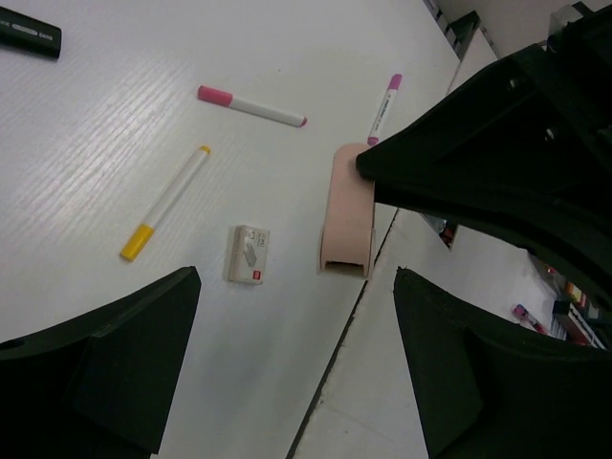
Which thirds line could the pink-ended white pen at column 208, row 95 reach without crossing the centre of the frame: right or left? left
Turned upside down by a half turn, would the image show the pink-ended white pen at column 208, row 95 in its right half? yes
